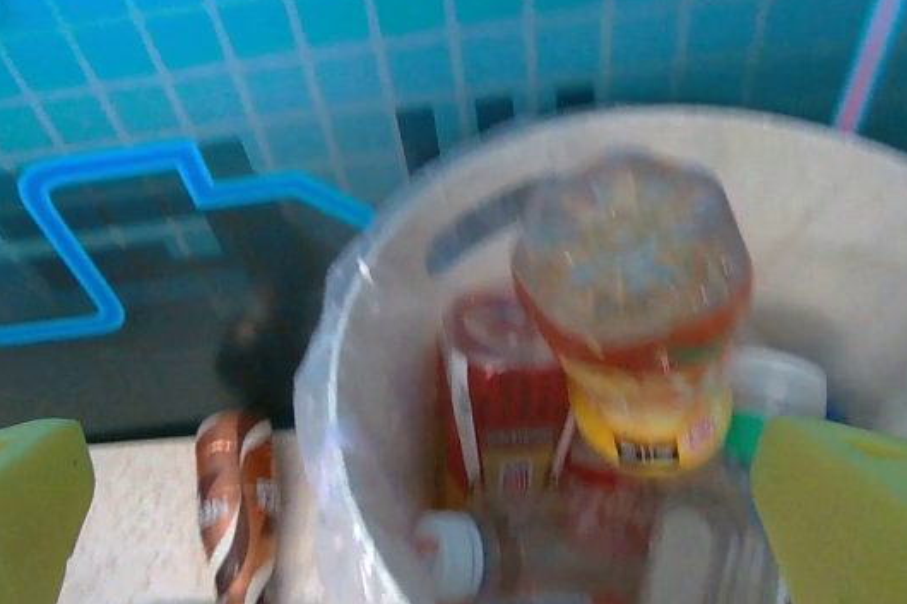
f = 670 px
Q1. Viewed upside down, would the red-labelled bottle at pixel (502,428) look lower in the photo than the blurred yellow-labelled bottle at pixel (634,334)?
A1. no

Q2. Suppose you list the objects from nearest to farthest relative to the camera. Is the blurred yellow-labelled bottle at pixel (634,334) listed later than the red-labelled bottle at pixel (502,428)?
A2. no

